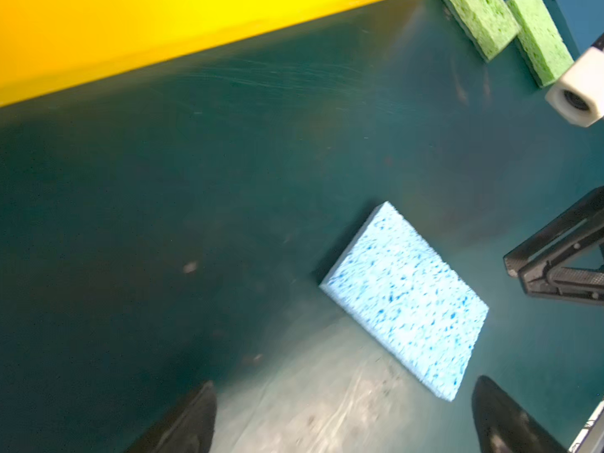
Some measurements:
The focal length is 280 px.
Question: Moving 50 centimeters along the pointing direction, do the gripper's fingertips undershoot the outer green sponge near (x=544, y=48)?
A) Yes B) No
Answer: B

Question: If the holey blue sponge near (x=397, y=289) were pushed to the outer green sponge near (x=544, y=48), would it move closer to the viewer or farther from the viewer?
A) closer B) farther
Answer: B

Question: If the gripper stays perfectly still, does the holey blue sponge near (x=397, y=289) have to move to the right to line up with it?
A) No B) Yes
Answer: A

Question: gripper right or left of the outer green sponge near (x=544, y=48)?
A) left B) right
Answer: A

